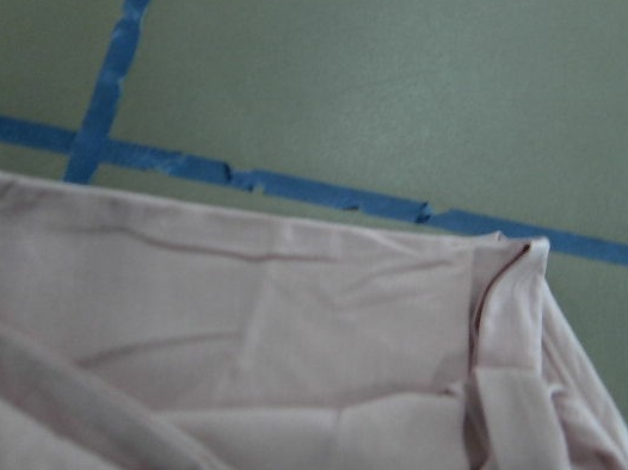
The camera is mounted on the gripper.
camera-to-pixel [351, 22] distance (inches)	9.6
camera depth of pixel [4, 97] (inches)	7.7
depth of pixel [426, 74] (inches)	9.5
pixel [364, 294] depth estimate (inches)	7.6
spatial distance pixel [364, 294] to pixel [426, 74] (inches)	4.2
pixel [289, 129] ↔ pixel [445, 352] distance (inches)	4.0
